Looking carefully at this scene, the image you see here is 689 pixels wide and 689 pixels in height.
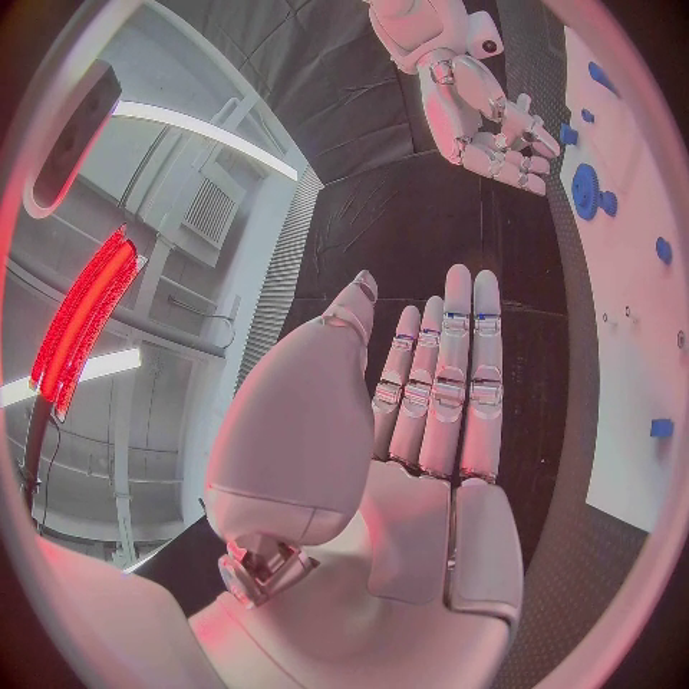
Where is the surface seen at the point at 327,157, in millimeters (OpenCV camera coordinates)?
(-127, -1018, 1063)

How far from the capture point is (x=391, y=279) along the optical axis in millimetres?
812

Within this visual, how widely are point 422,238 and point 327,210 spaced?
2.143 feet

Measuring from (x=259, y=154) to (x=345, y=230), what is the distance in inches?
42.86

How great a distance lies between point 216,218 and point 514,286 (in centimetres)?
236.7

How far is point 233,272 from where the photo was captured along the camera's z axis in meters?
1.713

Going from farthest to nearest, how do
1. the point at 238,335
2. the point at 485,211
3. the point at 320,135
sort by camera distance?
the point at 238,335
the point at 320,135
the point at 485,211

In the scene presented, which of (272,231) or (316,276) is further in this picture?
(272,231)

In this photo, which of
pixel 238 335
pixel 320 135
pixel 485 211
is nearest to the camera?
pixel 485 211

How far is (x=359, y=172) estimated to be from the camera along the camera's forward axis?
1064 millimetres

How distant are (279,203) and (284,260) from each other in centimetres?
67.3

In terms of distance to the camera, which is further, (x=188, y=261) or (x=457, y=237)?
(x=188, y=261)

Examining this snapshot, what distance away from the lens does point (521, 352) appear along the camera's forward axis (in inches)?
20.38

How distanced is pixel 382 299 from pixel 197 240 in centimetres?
188.4

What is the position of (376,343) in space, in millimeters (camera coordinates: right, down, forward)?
(121, -11, 785)

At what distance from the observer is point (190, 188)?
125.3 cm

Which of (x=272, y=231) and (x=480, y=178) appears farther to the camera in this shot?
(x=272, y=231)

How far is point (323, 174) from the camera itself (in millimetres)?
1173

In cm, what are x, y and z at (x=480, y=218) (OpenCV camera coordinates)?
(56.3, -43.5, 64.1)

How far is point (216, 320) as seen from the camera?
5.547ft

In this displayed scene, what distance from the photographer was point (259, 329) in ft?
4.212

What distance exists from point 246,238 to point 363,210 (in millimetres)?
1398

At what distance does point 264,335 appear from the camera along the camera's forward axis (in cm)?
123.7
